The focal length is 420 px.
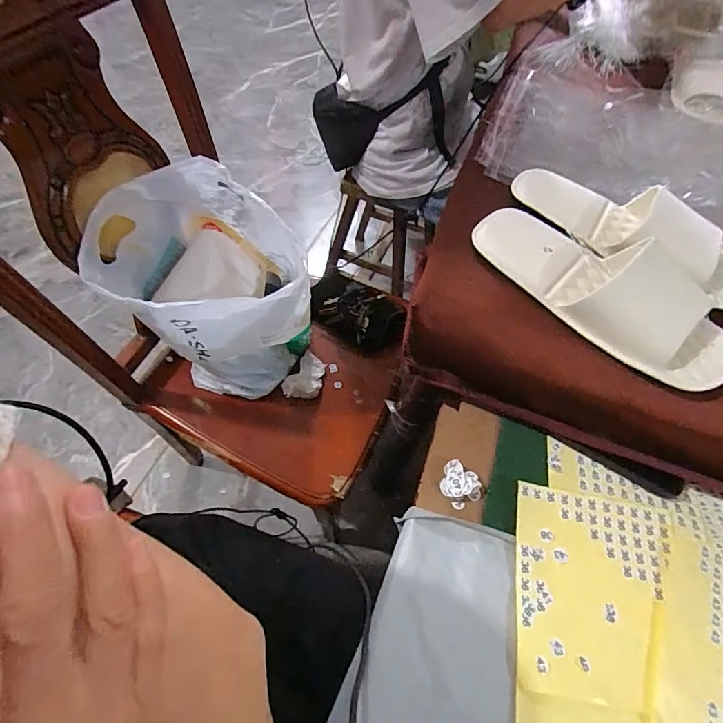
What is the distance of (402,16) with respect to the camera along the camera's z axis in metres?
0.646

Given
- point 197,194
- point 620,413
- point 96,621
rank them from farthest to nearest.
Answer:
point 197,194 > point 620,413 > point 96,621

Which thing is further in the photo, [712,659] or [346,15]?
[346,15]

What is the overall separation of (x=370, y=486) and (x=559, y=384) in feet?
2.390

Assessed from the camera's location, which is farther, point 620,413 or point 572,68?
point 572,68

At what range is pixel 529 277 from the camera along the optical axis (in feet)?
1.396

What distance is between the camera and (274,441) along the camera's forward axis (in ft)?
2.416

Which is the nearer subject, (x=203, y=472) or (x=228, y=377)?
(x=228, y=377)

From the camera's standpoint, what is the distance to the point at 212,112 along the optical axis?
6.444ft

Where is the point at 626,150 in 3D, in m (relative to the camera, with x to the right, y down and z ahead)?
(0.371, -0.297, 0.570)

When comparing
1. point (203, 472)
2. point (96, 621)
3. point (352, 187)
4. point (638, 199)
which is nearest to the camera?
point (96, 621)

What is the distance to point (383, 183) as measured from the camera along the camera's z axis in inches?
35.13

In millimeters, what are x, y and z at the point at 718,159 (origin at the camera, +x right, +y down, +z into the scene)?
(443, -251, 503)

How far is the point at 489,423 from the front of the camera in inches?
18.39

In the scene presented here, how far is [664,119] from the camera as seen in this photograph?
61.0 cm

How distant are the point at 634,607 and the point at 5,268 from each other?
2.363 feet

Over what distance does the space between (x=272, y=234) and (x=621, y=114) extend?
21.69 inches

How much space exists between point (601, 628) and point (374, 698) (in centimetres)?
20.7

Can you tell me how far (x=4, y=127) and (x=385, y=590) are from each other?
0.622 m

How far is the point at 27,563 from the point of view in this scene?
13.2 cm

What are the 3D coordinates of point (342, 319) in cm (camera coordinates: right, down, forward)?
(-3.5, -8.0, 77.9)

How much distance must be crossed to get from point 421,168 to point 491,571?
755 mm

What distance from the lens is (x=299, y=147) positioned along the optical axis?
71.19 inches
